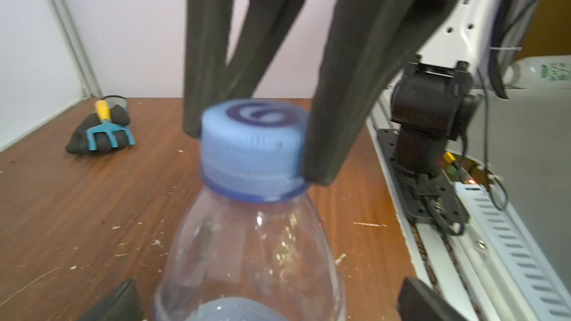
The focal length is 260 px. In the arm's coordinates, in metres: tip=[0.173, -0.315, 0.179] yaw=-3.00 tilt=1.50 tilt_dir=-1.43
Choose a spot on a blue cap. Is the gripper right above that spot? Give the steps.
Blue cap: at (254, 142)
Going straight down, the gripper lands at: (264, 286)
Gap right in the image ≈ 0.003 m
Gap up in the image ≈ -0.001 m
Image right, in the arm's axes = (cos(yaw), sin(yaw)) = (cos(-3.00), sin(-3.00)) = (-0.990, -0.141)
Image up, in the arm's axes = (-sin(yaw), cos(yaw)) = (0.141, -0.990)
Move = gap right × image right + gap up × image up = 0.003 × (-0.990, -0.141) + (-0.001) × (0.141, -0.990) = (-0.003, 0.001) m
New position = tip + move = (0.173, -0.315) + (-0.003, 0.001) = (0.170, -0.314) m
Length of the move = √((-0.003)² + 0.001²) = 0.003 m
Lined up (within 0.02 m)? 0.003 < 0.02, so yes
